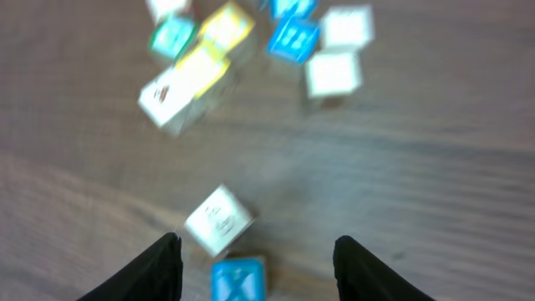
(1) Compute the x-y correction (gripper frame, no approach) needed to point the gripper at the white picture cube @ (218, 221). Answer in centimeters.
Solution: 2.9 centimeters to the left, 3.9 centimeters down
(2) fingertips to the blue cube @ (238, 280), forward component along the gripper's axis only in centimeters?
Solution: 4.0 centimeters
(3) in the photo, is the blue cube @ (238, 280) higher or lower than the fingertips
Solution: lower
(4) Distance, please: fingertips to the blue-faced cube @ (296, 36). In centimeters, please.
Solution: 15.5 centimeters
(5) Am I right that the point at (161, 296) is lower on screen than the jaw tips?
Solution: yes
